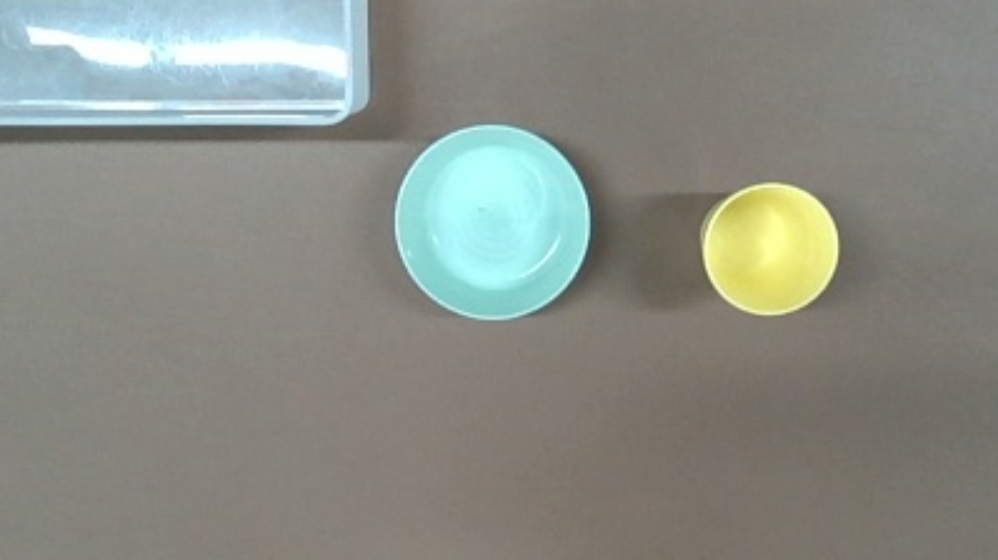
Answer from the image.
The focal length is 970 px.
Input: Estimate the bowl seen at [496, 218]'s real width, not how big it looks in the image.
Output: The bowl seen at [496, 218]: about 0.124 m.
